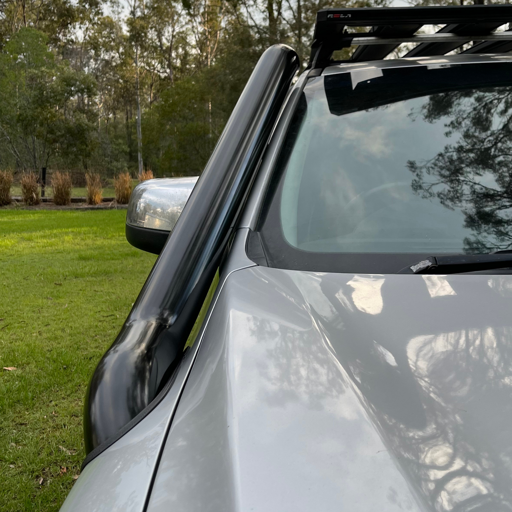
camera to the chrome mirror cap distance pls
2.02 m.
